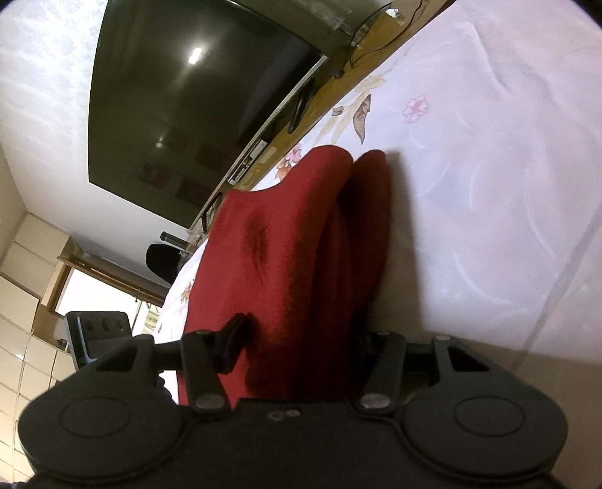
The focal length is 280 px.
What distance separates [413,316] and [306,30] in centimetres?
82.4

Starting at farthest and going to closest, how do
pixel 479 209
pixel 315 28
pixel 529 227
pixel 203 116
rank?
pixel 203 116 → pixel 315 28 → pixel 479 209 → pixel 529 227

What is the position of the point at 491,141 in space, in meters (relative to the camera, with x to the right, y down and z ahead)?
(0.107, -0.059, 0.114)

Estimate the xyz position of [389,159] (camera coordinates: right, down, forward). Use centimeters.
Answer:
(7.1, -6.8, 19.1)

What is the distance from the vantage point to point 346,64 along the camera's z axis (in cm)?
64.6

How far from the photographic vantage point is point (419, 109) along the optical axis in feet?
0.59

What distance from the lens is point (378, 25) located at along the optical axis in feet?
1.83

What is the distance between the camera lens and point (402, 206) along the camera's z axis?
161 mm

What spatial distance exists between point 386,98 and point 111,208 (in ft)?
7.43

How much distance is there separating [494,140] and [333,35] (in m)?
0.82

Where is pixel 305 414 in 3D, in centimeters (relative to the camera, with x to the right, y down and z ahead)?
(0.3, 3.5, 5.2)

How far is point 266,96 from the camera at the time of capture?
770mm

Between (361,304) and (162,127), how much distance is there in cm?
103.6

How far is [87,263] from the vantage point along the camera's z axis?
2.61m

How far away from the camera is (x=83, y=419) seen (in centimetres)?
3.9

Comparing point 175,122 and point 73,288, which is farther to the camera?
point 73,288

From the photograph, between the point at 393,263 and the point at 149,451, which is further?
the point at 393,263

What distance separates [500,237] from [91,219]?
2.77m

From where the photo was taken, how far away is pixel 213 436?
4.4 centimetres

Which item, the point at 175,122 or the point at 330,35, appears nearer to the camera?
the point at 330,35

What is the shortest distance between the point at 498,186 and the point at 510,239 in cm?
3.0

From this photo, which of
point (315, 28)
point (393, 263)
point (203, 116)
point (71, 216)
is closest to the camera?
point (393, 263)

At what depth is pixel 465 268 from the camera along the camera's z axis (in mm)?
109
